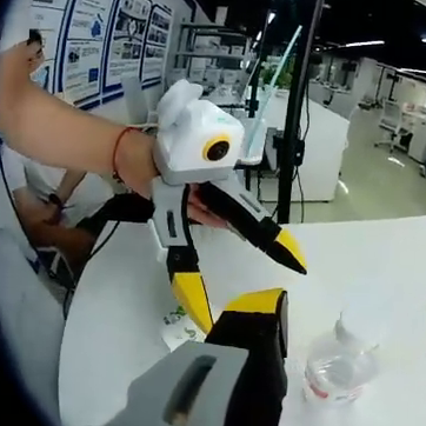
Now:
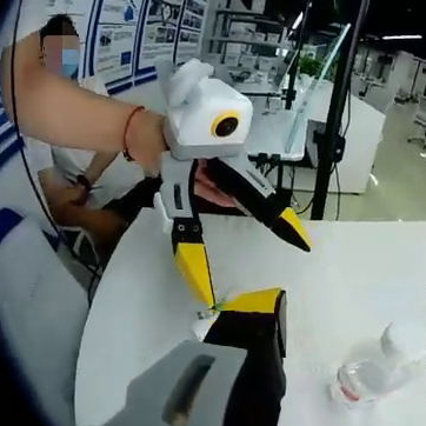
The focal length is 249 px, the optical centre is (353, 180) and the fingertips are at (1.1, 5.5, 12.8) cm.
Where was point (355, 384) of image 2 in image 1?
[322, 380]
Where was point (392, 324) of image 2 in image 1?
[346, 309]
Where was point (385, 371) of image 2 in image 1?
[348, 362]
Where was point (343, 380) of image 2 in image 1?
[310, 378]
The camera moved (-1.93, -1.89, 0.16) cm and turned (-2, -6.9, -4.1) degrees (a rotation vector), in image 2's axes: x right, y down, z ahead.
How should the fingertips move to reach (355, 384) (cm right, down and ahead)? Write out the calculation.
Match in image 1: (322, 380)
Lens distortion: too large to triangulate
Estimated depth ~ 15.3 cm
Right of the camera ~ 0.2 cm
Down from the camera ~ 16.8 cm
Offset = (right, down, depth) - fingertips = (0.2, 16.8, 15.3) - (1.1, 5.5, 12.8) = (-0.9, 11.3, 2.5) cm
Would closing now pinch that exact spot? no
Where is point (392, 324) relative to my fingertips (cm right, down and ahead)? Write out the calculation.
Match in image 1: (346, 309)
Lens distortion: too large to triangulate
Estimated depth ~ 15.0 cm
Right of the camera ~ 2.7 cm
Down from the camera ~ 10.0 cm
Offset = (right, down, depth) - fingertips = (2.7, 10.0, 15.0) - (1.1, 5.5, 12.8) = (1.6, 4.5, 2.2) cm
Would closing now pinch that exact spot? no
